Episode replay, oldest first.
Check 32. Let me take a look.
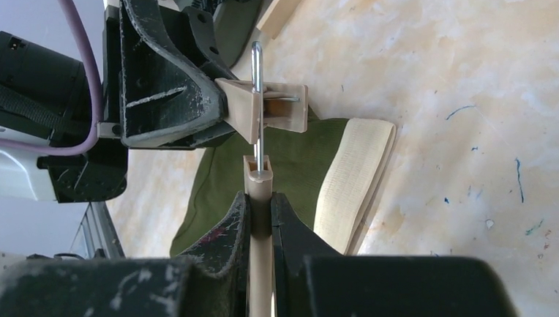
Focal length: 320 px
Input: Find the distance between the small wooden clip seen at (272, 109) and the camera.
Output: The small wooden clip seen at (272, 109) sits about 13.9 cm away.
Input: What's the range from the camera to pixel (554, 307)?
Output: I'd say 15.0 cm.
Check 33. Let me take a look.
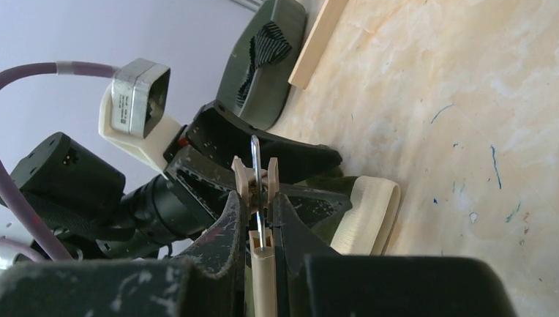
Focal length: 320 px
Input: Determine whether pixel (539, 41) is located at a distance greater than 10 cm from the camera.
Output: yep
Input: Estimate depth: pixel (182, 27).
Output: I'd estimate 82.8 cm.
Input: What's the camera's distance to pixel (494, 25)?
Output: Around 18.8 cm.
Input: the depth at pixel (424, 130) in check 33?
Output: It's about 21.5 cm away.
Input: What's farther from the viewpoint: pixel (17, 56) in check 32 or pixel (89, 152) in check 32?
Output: Pixel (89, 152) in check 32 is further away.
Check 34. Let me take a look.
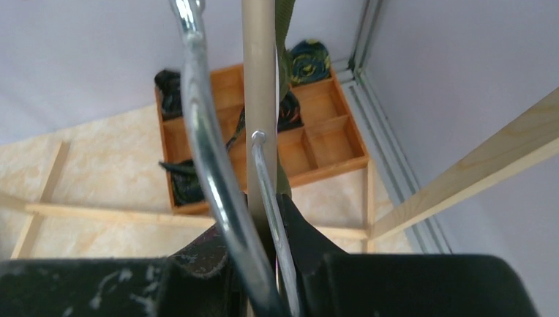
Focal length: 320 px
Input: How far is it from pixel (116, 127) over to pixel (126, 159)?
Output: Best guess: 8.2 cm.
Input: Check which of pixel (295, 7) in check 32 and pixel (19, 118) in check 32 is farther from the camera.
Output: Pixel (295, 7) in check 32 is further away.
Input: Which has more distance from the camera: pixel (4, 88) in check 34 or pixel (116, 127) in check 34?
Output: I think pixel (116, 127) in check 34.
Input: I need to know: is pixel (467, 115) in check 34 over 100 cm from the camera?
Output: nope
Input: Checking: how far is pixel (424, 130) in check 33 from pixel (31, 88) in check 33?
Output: Approximately 87.3 cm.
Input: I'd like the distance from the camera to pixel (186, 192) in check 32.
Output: It's roughly 44.1 cm from the lens.
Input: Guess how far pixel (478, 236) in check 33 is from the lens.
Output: About 16.0 cm from the camera.
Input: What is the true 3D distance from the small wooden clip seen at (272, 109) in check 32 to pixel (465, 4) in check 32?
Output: It comes to 17.9 cm.
